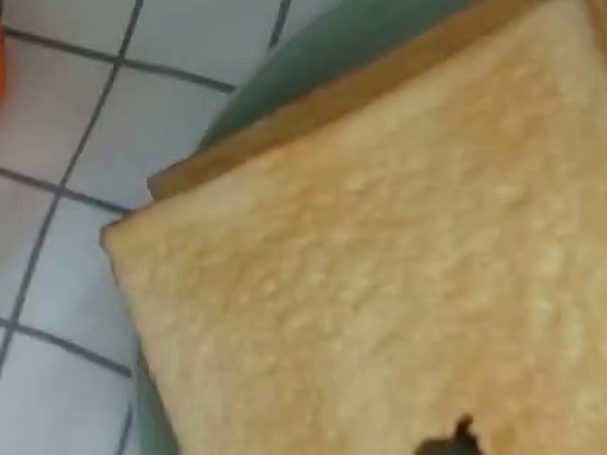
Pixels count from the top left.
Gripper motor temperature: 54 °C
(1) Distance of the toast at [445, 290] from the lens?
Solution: 24.9 cm
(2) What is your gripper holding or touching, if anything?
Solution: Nothing that can be seen
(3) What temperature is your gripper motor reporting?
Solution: 54 °C
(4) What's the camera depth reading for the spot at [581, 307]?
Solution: 24.0 cm
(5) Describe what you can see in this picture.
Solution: Slices of toasted bread are stacked on a green plate, which sits on a white tiled surface with grey lines, and a bit of something orange shows at the left edge.
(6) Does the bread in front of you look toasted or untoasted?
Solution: It looks lightly toasted, with a golden-brown surface.
